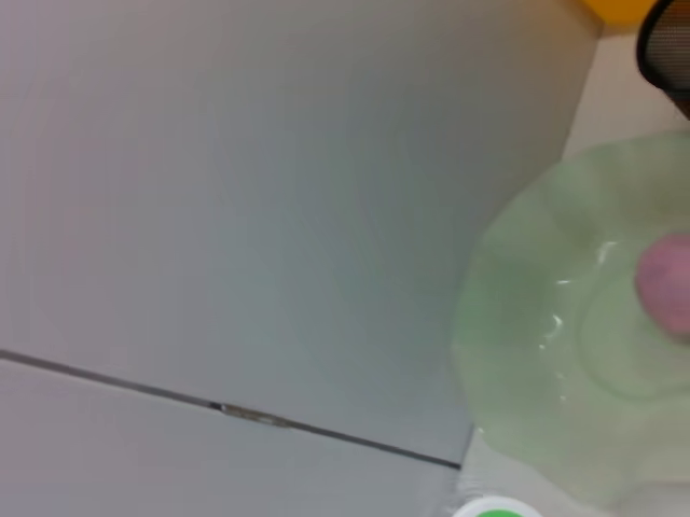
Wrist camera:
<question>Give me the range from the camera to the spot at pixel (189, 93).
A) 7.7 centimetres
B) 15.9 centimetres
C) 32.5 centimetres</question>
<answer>C</answer>
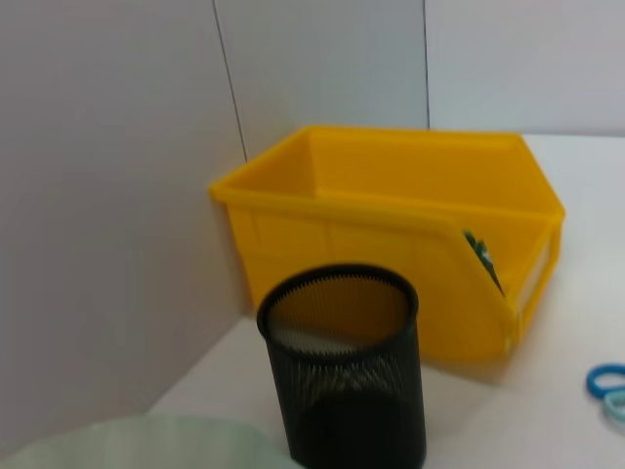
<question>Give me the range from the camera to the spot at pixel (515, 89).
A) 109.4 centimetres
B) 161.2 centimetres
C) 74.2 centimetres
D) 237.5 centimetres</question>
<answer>C</answer>
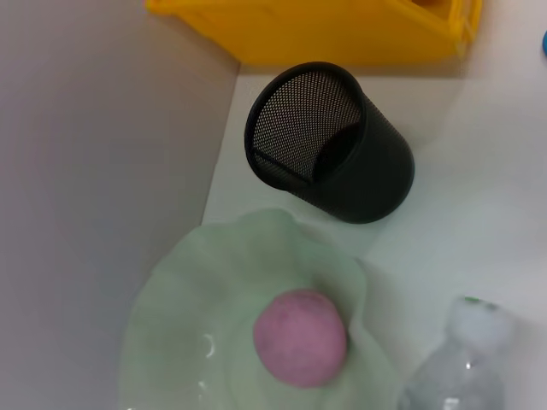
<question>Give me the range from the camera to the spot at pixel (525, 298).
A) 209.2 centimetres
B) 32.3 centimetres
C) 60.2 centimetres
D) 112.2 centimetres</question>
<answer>B</answer>
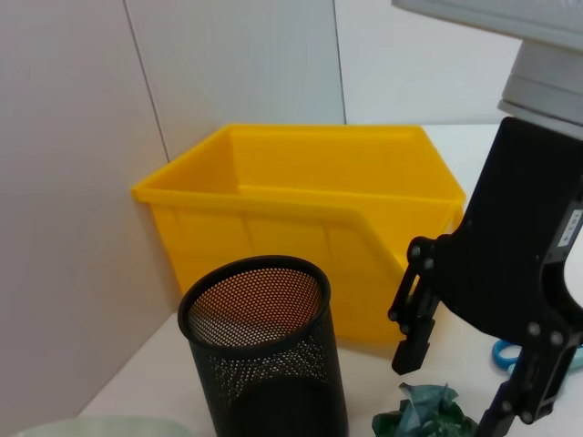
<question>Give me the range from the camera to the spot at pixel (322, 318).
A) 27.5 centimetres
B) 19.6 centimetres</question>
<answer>A</answer>
